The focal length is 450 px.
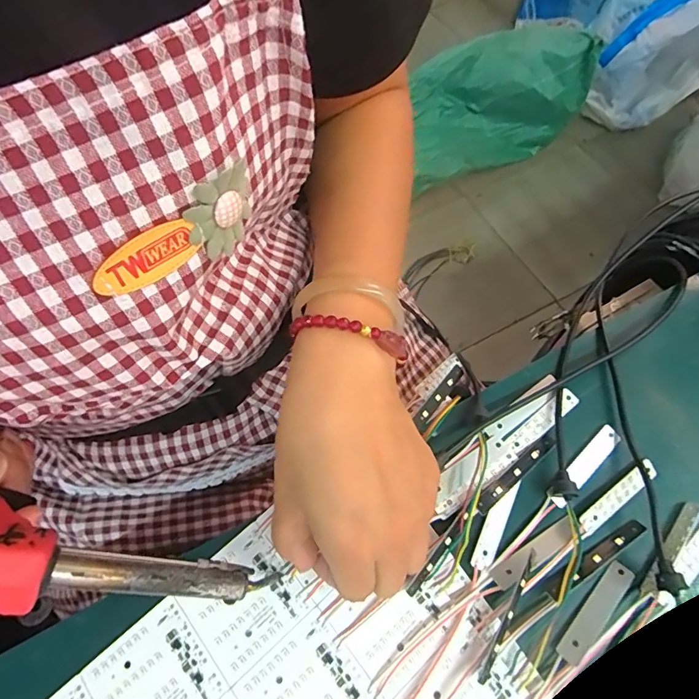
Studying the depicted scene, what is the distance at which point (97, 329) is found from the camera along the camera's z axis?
0.576 feet

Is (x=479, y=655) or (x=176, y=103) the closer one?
(x=176, y=103)

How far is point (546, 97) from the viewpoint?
3.669 feet

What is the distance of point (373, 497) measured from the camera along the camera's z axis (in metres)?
0.202

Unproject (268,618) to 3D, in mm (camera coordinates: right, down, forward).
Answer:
(-44, 145, 245)

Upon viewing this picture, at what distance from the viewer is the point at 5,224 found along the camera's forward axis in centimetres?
15.0

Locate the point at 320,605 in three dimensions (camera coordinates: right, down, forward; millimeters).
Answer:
(-15, 139, 247)

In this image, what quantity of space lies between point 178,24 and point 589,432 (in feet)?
0.952

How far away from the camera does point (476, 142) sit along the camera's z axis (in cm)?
126.3

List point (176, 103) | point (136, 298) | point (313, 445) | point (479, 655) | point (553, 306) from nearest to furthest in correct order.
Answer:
point (176, 103), point (136, 298), point (313, 445), point (479, 655), point (553, 306)

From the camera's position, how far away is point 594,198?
1.229 meters

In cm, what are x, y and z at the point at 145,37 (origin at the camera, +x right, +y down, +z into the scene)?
(-6.3, -9.7, 14.1)

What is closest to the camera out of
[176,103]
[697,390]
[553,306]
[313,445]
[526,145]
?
[176,103]

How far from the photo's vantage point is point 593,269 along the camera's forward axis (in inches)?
43.05

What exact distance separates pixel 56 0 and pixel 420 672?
0.310 m

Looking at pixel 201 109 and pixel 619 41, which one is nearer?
pixel 201 109

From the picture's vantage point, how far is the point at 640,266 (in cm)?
38.8

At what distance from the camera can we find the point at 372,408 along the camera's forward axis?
0.695 feet

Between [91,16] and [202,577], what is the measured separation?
0.223m

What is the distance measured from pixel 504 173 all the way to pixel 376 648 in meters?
1.318

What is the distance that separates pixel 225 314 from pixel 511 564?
0.672 ft

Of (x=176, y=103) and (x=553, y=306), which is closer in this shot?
(x=176, y=103)
